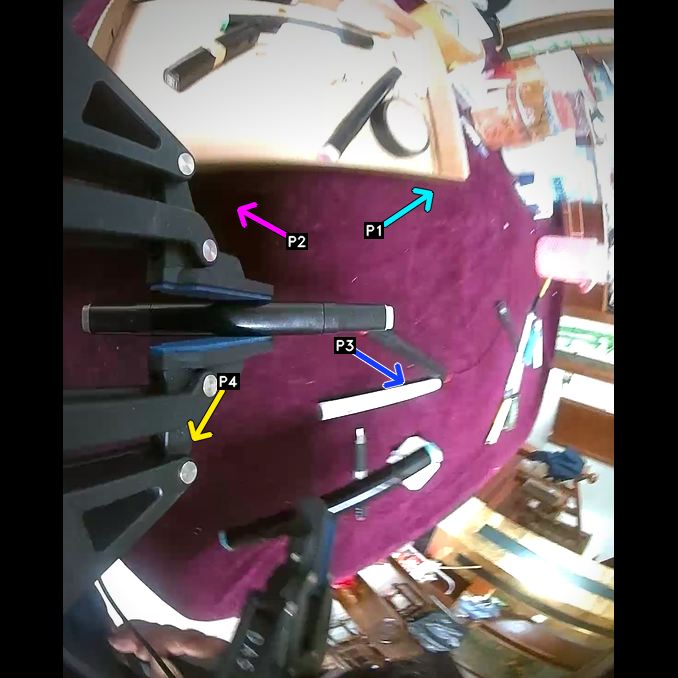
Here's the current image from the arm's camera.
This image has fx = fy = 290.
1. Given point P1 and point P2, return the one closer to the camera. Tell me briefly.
The nearer to the camera, of point P1 and point P2, is point P2.
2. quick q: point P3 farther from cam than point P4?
Yes.
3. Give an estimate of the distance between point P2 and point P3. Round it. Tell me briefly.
Measured point to point, point P2 and point P3 are 22 cm apart.
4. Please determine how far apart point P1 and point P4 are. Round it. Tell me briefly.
The Euclidean distance from point P1 to point P4 measures 30 cm.
